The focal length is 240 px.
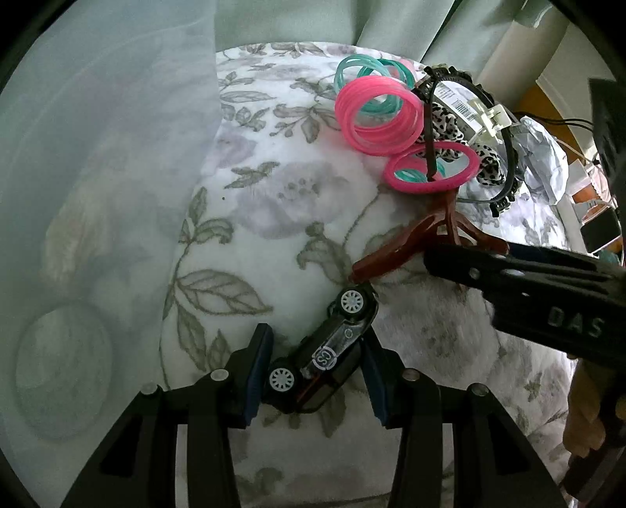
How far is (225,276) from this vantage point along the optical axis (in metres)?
0.130

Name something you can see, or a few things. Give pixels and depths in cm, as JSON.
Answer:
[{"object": "black toy car", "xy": [327, 352], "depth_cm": 9.6}, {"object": "floral cloth", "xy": [282, 203], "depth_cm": 14.8}]

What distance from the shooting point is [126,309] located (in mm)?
117

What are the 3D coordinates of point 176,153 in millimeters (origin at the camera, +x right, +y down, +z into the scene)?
(-110, -93, 158)

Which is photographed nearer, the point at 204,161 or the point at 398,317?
the point at 398,317

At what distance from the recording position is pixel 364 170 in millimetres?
163

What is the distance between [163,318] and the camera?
0.388 ft

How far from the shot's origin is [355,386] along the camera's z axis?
0.115 meters

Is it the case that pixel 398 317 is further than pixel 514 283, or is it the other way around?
pixel 398 317

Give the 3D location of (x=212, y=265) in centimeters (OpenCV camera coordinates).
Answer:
(-5.7, -0.1, 13.1)

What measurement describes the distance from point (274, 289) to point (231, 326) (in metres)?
0.031

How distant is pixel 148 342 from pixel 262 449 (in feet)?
0.289

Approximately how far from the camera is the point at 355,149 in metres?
0.166

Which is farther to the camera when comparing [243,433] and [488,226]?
[488,226]

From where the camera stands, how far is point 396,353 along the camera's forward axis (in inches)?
3.67

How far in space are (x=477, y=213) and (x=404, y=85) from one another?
0.118 meters

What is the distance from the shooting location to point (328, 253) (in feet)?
0.456

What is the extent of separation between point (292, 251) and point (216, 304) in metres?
0.053
